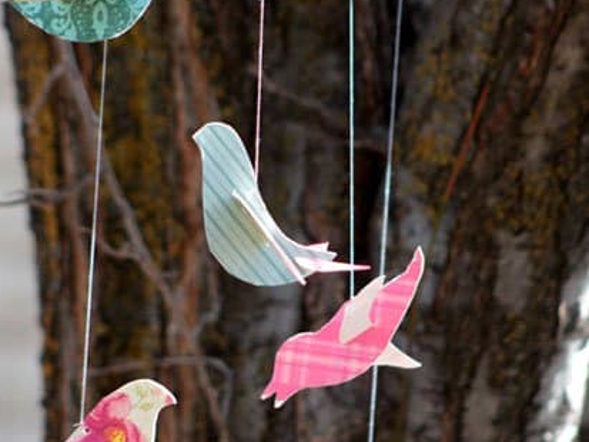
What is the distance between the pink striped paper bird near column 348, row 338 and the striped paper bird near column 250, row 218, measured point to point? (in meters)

0.08 meters

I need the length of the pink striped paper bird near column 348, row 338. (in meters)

0.11 meters

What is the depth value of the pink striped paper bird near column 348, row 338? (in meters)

1.22 meters

